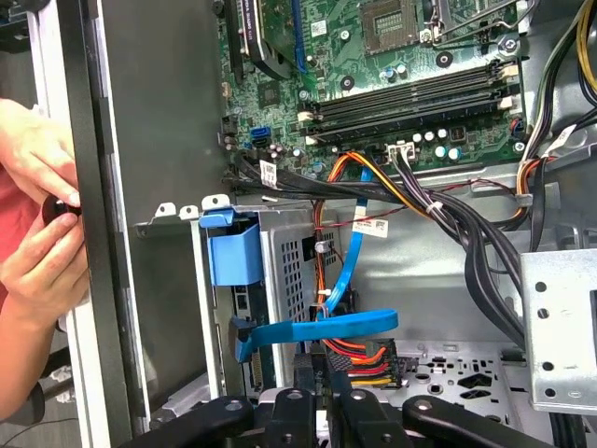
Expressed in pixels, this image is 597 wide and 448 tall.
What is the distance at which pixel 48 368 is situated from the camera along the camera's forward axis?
0.771 meters

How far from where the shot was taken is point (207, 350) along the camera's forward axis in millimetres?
207

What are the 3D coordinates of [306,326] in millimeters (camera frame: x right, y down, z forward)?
(4, 41, 154)

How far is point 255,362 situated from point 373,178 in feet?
0.486

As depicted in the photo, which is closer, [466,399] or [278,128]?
[466,399]

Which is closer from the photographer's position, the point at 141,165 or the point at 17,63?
the point at 141,165

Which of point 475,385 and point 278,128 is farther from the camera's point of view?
point 278,128

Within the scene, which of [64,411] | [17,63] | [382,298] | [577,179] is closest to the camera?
[577,179]

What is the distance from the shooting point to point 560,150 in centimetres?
19.0

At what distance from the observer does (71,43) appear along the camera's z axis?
205 mm

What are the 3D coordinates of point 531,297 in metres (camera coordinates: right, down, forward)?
(0.088, 0.026, 0.138)

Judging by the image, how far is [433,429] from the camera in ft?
0.343

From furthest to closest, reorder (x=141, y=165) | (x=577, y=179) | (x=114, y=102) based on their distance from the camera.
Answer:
(x=141, y=165) > (x=114, y=102) > (x=577, y=179)

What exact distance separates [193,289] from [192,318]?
0.022 metres

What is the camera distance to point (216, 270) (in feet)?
0.647

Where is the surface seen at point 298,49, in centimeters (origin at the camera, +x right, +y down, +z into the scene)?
(0.2, -15.0, 30.8)

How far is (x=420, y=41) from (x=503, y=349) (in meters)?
0.247

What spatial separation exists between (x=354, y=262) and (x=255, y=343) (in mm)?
134

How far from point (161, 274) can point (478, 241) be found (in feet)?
0.637

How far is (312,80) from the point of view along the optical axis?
0.317m

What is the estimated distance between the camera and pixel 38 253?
1.275ft

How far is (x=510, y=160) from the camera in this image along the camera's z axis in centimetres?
26.5

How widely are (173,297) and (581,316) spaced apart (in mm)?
225
